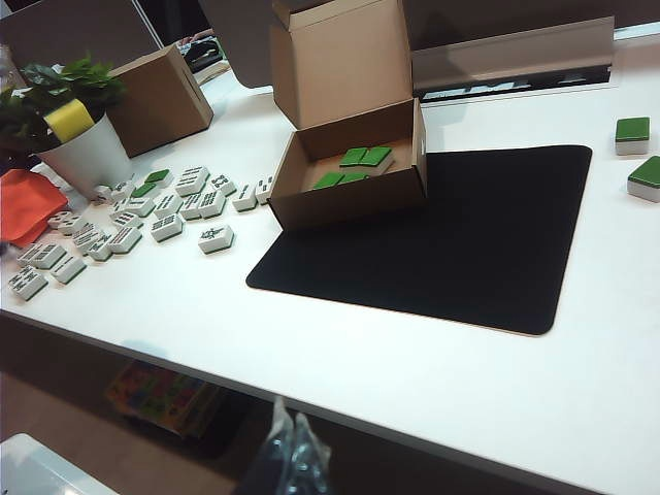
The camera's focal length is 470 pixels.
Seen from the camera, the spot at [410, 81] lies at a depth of 27.6 inches.
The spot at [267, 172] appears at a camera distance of 32.1 inches.
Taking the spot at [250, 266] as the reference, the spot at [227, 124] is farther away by 17.3 inches.
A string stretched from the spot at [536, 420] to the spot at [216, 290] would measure 16.0 inches.
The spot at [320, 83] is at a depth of 29.7 inches.
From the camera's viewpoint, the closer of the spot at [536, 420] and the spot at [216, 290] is the spot at [536, 420].
